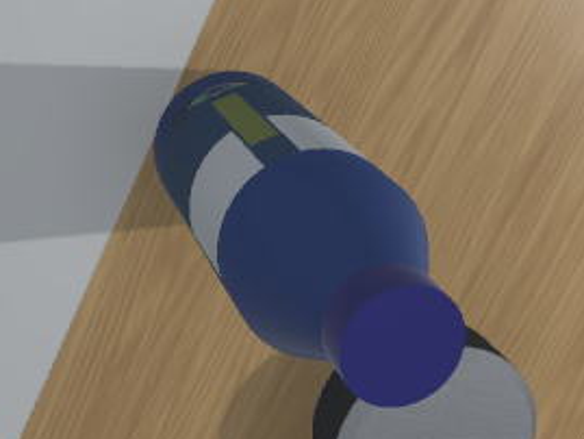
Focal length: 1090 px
<question>The bottle at 309,237 from the spot at pixel 289,396, distance?</question>
<answer>About 17.7 cm, straight-line.</answer>
<question>The spot at pixel 426,416 from the spot at pixel 281,205, distance?</question>
<answer>About 16.4 cm, straight-line.</answer>
<question>what is distance of the bottle at 309,237 to the camera</question>
<answer>It's 25.8 cm away.</answer>
<question>What distance is the spot at pixel 289,396 from the camera at?</question>
<answer>Around 42.3 cm.</answer>
<question>Distance from camera to the spot at pixel 281,205: does it exceed 10 cm?</question>
<answer>Yes.</answer>
<question>At what distance from the camera does the spot at pixel 417,146 appear?</question>
<answer>Somewhere near 40.3 cm.</answer>
<question>So how far away from us is the spot at pixel 426,416 in this picture?</question>
<answer>Close to 40.2 cm.</answer>
